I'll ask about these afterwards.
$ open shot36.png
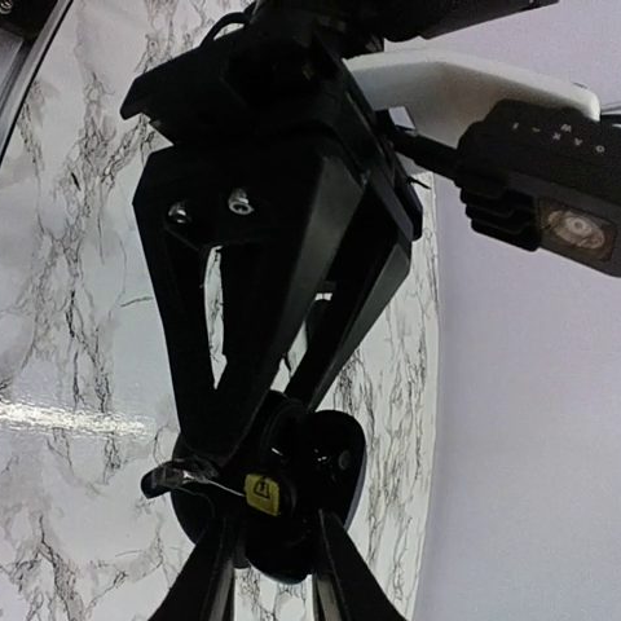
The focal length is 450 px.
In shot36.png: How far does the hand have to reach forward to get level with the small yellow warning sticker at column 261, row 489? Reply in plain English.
0.7 centimeters along the approach axis.
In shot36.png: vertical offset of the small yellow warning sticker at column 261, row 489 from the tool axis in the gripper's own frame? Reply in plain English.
I'd say 0.7 centimeters up.
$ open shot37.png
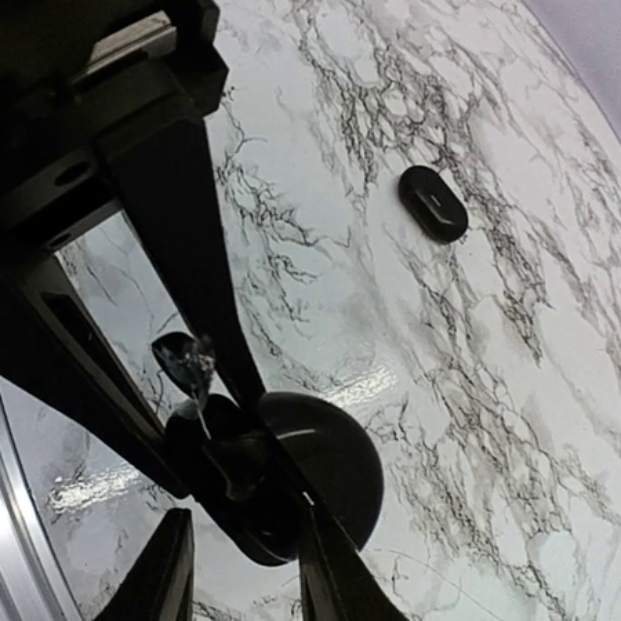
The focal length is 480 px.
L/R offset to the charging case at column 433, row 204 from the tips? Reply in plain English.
Around 14.4 centimeters to the right.
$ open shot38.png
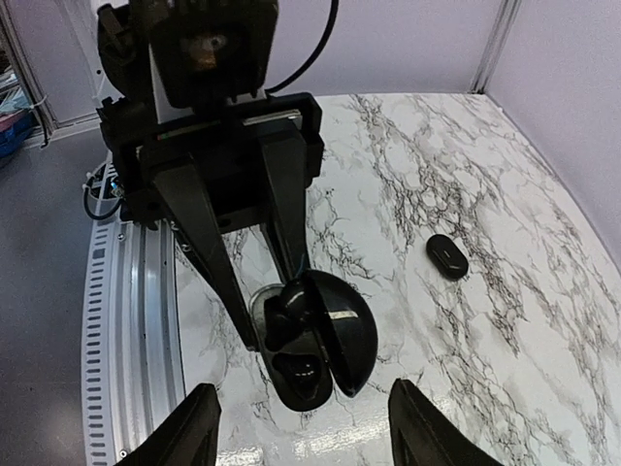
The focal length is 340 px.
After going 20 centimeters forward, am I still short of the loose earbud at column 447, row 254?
Yes.
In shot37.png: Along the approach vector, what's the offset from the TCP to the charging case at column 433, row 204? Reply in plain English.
It's 26.8 centimeters.
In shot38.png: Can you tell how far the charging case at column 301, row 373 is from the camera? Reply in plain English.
Around 10.5 centimeters.
